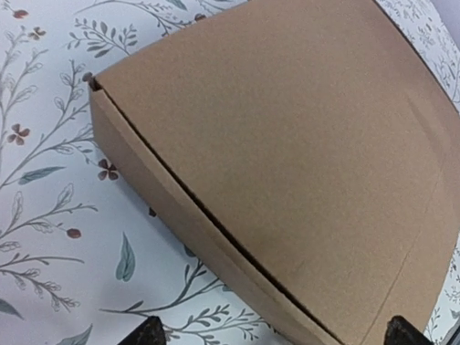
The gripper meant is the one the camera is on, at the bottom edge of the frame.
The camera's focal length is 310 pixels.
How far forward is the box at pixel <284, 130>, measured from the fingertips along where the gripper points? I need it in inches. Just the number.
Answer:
3.5
